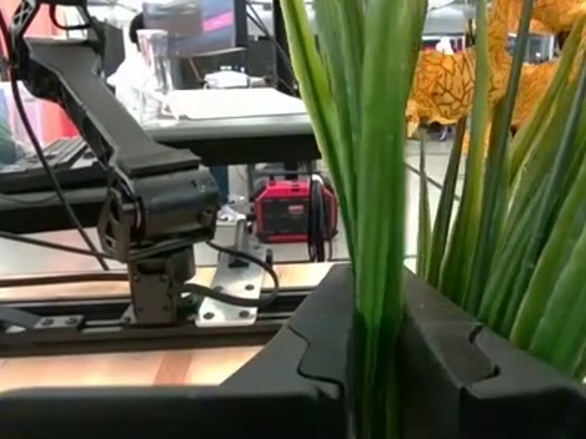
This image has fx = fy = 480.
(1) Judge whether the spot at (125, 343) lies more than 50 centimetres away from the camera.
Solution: No
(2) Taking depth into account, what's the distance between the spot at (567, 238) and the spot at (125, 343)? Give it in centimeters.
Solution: The distance is about 37.8 centimetres.
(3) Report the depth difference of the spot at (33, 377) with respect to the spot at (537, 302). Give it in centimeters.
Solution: The gap is 27.8 centimetres.
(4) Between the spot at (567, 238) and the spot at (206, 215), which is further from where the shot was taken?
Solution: That would be the spot at (206, 215).
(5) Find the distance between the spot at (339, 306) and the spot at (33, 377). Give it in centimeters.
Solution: Just about 36.9 centimetres.
